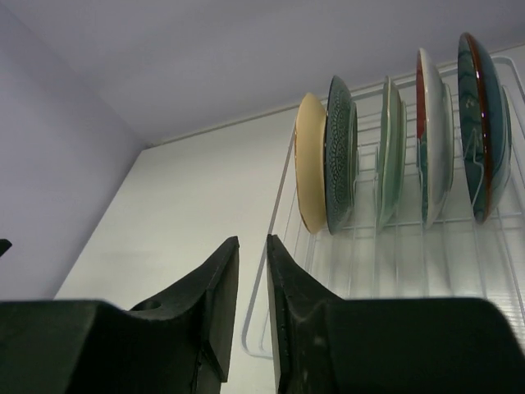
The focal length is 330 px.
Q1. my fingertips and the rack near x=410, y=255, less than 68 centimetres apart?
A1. yes

